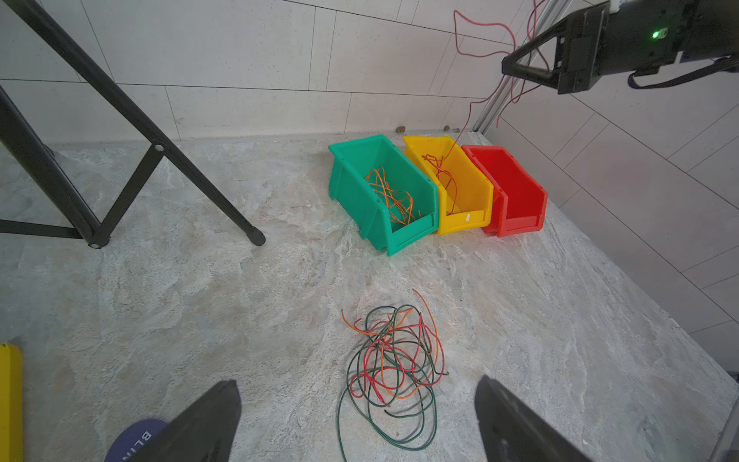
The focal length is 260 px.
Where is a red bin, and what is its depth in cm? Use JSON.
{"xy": [519, 195], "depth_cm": 51.9}
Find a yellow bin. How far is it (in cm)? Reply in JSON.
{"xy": [470, 214], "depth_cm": 44.3}
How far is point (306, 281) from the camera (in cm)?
34.5
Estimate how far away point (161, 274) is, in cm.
30.3
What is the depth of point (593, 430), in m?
0.327
